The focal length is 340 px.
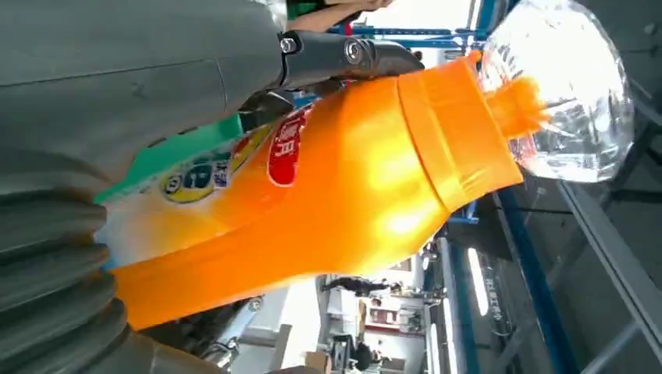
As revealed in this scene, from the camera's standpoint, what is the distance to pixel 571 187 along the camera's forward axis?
7.481ft

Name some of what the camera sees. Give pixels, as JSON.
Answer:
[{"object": "clear cap", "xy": [566, 86]}]

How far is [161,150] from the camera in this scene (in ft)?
1.796
